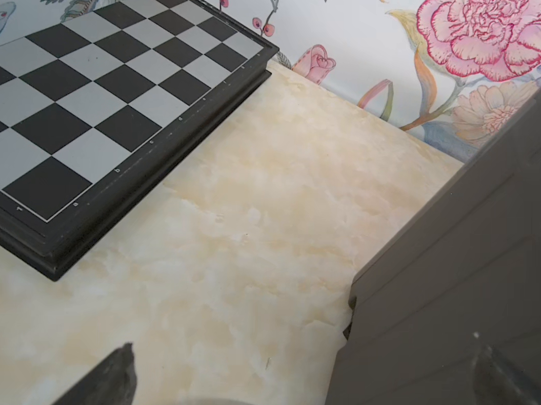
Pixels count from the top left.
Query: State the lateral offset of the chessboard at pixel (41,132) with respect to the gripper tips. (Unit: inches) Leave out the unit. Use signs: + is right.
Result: -7.4
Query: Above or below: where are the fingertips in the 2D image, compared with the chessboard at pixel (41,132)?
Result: below
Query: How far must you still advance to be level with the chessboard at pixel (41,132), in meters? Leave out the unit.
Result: 0.169
